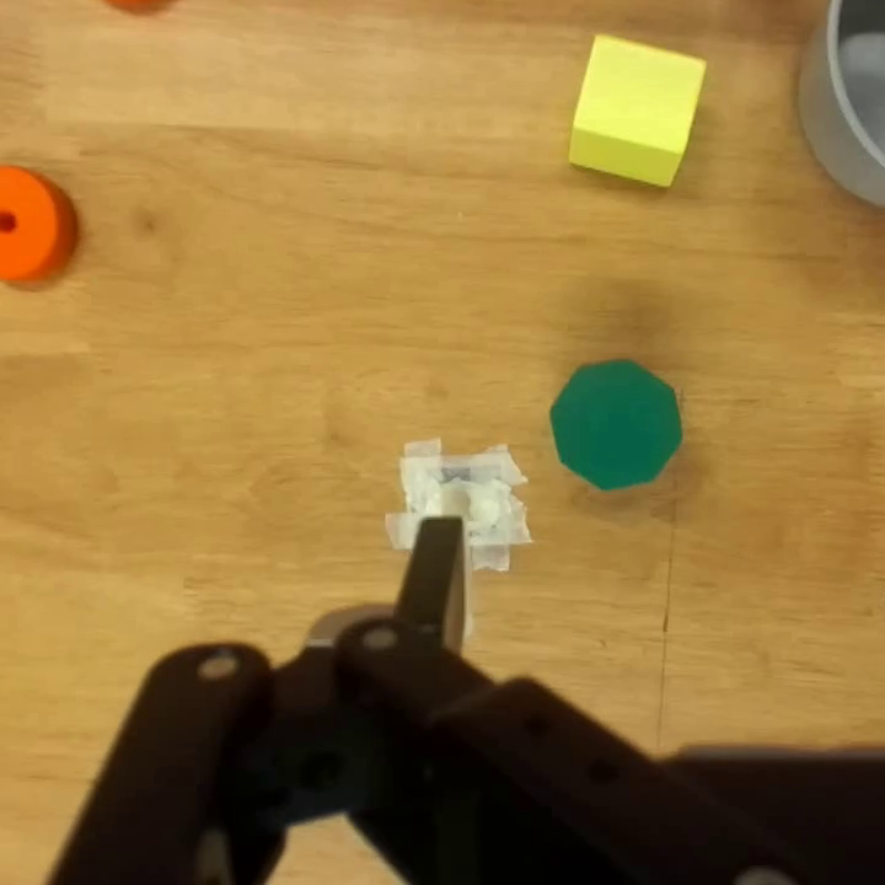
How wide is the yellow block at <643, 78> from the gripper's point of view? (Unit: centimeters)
~3.4cm

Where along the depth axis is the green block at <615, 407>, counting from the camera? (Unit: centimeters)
~25.9cm

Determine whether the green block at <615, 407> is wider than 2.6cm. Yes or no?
Yes

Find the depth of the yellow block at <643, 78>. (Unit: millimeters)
~261mm

